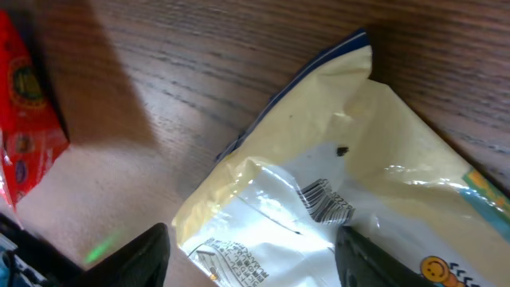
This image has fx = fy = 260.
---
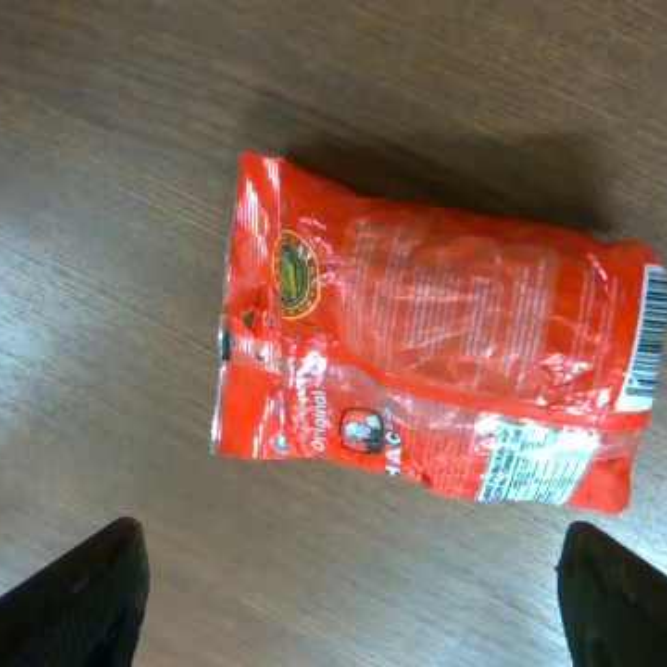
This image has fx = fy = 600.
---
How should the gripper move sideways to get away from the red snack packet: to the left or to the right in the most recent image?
Left.
